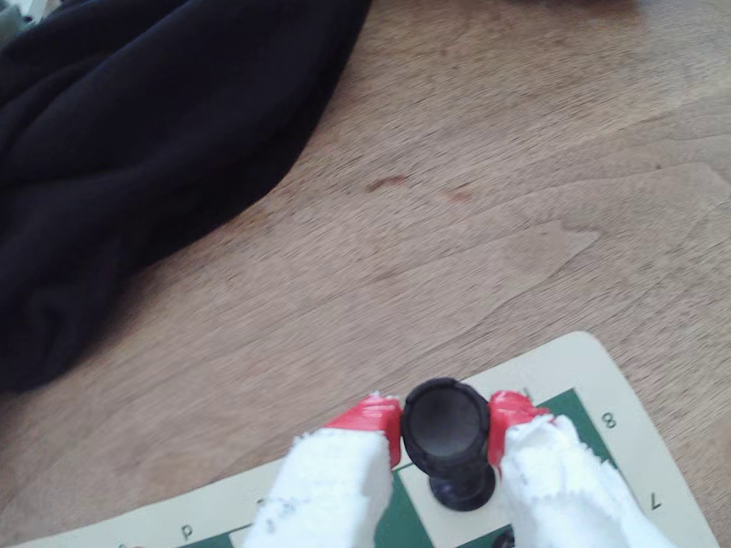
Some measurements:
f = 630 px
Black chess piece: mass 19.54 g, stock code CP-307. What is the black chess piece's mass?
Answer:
The black chess piece has a mass of 19.54 g.
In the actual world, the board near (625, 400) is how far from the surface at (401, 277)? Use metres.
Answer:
about 0.107 m
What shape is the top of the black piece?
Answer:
The top of the black piece is round.
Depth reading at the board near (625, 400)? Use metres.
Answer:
about 0.220 m
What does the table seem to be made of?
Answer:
The table seems to be made of wood.
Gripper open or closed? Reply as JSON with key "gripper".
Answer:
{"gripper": "closed"}
